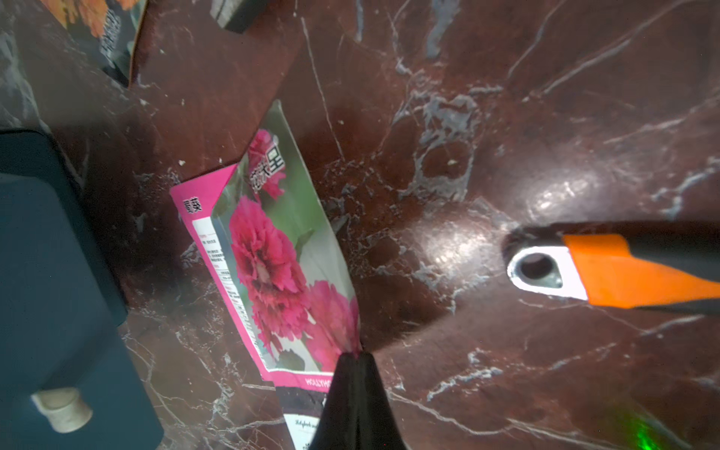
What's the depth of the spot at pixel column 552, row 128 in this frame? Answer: 0.096 meters
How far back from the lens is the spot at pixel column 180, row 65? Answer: 0.142 meters
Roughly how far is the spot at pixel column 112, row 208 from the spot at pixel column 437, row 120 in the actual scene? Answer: 0.269 meters
